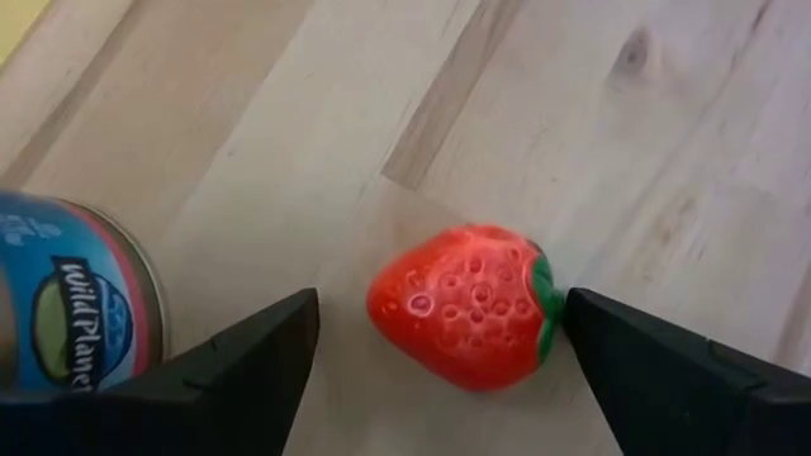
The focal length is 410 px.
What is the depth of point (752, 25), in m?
0.119
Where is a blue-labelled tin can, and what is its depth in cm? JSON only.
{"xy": [70, 310], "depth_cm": 8.4}
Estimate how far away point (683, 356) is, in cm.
6.8
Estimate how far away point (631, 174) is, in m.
0.114
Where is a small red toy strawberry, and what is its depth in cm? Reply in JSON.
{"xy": [463, 304], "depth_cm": 9.2}
